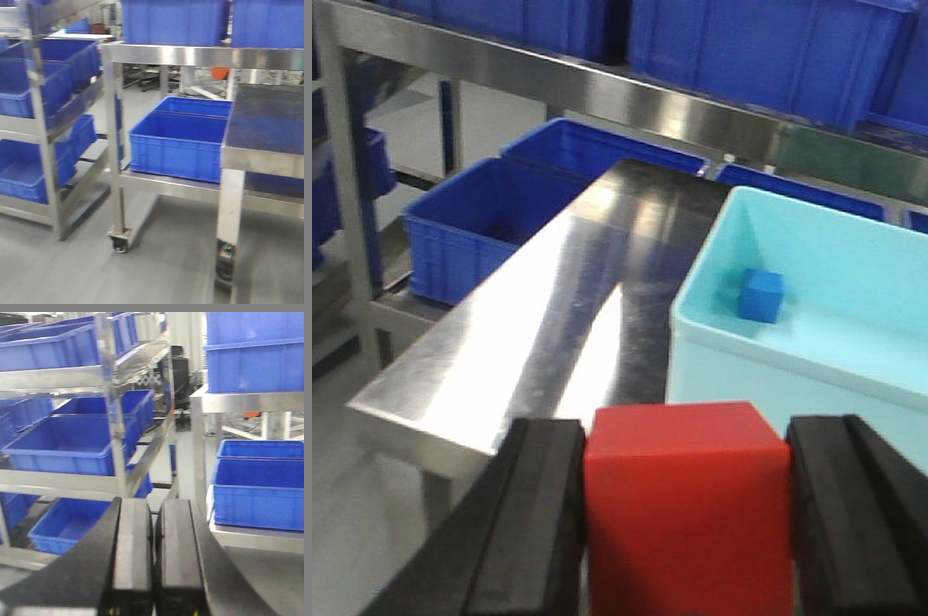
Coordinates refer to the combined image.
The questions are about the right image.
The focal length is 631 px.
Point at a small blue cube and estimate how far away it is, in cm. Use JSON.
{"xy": [760, 293], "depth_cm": 55.5}
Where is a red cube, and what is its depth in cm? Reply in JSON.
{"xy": [686, 507], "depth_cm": 10.2}
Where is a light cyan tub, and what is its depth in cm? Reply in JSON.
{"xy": [876, 348], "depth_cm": 57.1}
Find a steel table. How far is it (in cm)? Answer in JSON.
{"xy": [548, 327], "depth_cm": 52.0}
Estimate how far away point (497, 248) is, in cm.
106.1
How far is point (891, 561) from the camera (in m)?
0.077
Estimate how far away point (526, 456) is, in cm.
9.8
